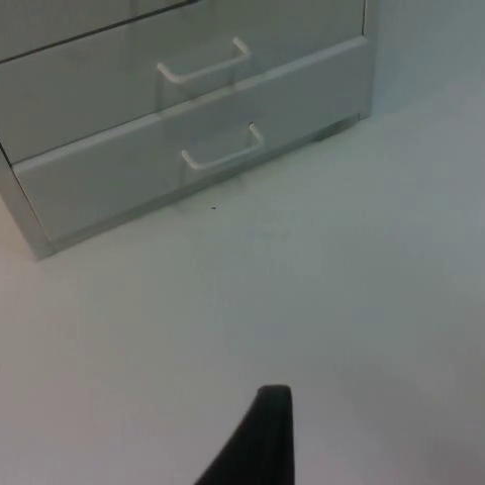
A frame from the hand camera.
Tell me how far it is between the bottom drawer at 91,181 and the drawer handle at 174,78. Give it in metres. 0.105 metres.
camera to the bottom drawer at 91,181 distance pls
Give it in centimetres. 49.0 centimetres.
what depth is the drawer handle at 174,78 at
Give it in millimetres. 464 millimetres.
